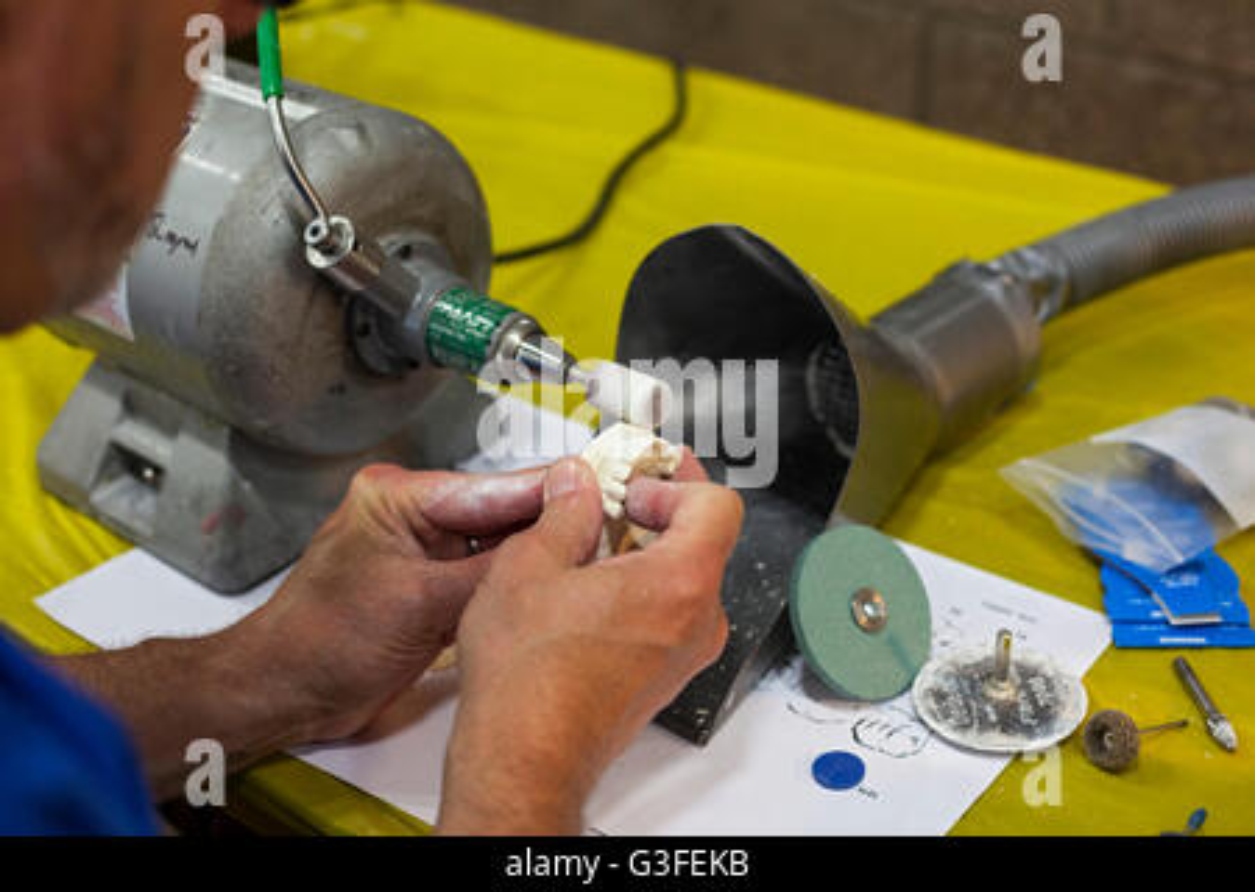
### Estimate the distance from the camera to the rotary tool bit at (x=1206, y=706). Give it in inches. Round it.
Approximately 37 inches.

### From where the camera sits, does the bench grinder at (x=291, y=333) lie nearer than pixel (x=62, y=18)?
No

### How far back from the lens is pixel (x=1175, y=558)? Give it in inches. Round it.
Maybe 40 inches.

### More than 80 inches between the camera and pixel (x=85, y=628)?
No

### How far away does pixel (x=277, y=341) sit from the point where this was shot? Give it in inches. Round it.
I'd estimate 39 inches.

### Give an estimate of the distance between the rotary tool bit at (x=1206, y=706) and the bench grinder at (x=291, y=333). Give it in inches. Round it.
approx 18 inches

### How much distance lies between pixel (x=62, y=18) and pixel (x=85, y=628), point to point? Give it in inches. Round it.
The distance is about 16 inches.

